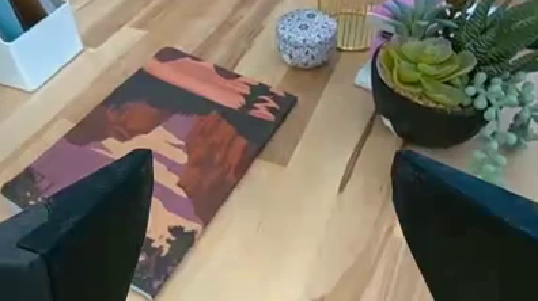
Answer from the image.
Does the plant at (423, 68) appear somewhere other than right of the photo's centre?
No
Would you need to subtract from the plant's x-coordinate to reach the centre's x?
Yes
